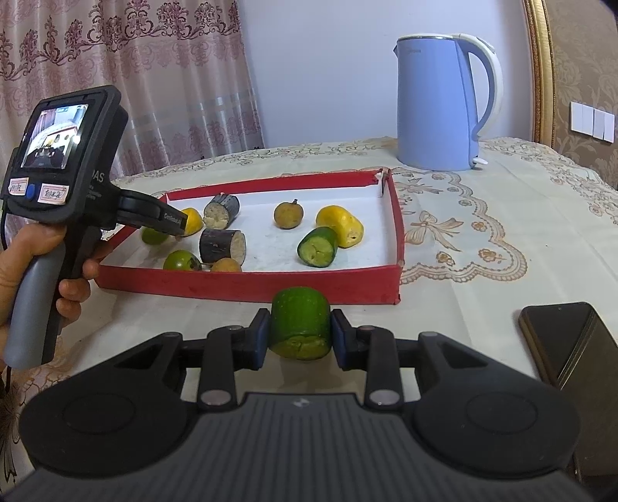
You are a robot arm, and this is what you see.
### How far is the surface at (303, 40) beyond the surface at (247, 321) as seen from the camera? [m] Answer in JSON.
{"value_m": 0.833}

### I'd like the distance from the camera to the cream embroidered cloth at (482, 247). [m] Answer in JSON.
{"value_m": 0.236}

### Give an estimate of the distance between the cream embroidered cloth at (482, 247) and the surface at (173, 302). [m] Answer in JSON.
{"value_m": 0.290}

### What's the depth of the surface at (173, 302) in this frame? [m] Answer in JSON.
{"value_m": 0.234}

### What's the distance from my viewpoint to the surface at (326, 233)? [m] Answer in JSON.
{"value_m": 0.241}

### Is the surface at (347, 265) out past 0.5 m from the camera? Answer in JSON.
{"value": false}

